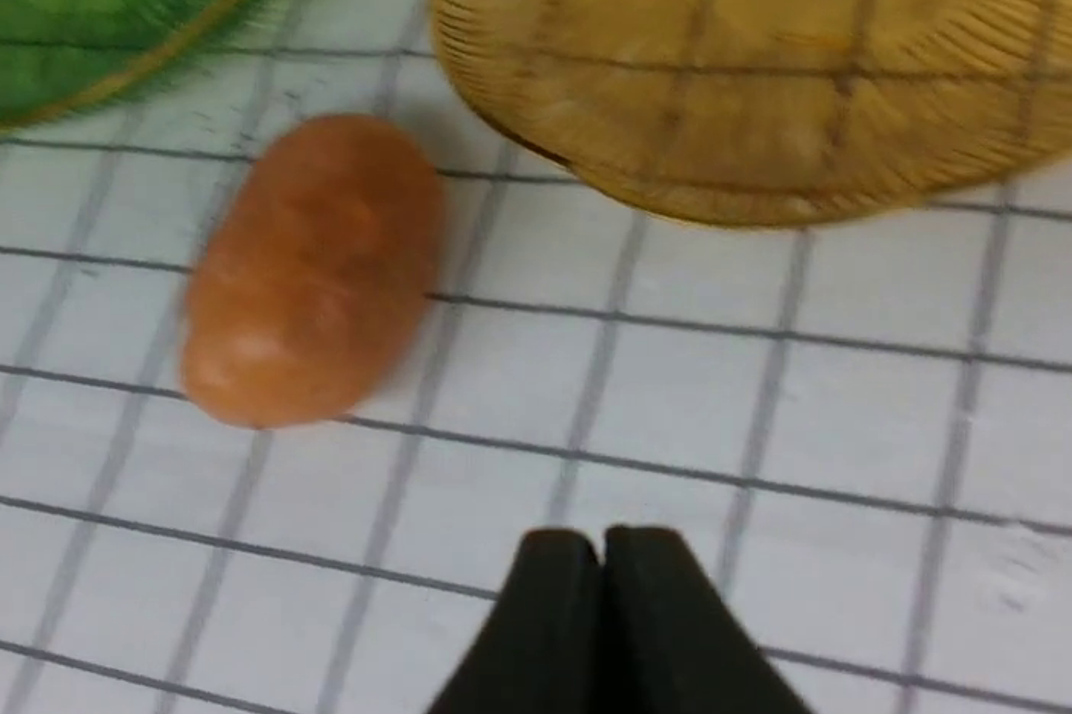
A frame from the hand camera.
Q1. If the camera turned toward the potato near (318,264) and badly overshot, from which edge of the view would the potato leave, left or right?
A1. right

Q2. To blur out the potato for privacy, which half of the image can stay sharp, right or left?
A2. right

